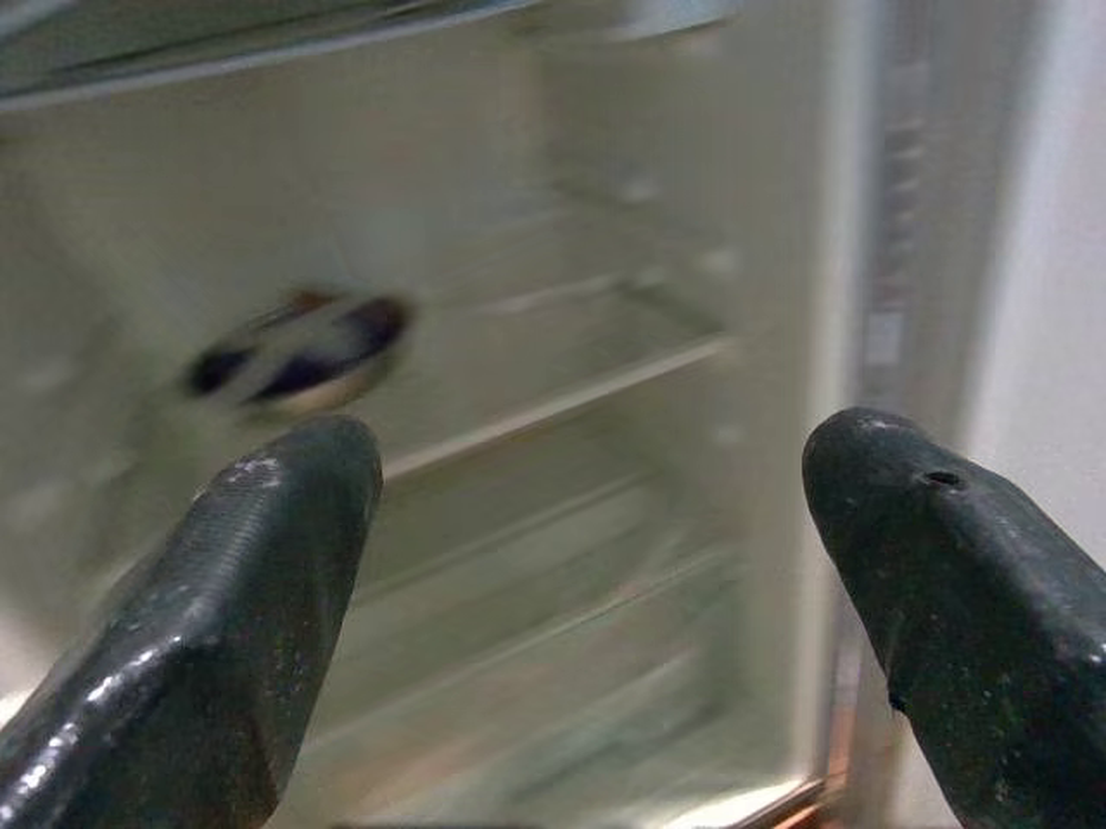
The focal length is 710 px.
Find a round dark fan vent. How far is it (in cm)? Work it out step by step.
Position in the image: (292, 348)
Edge pixels: (230, 404), (402, 297)
Apparent size = √((402 − 230)² + (404 − 297)²) = 203 px
Actual size ≈ 14.8 cm
Depth = focal length × actual size / apparent size = 710 × 14.8 / 203 = 51.8 cm
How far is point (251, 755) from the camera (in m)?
0.065
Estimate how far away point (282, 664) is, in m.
0.069
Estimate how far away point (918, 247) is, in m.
0.311
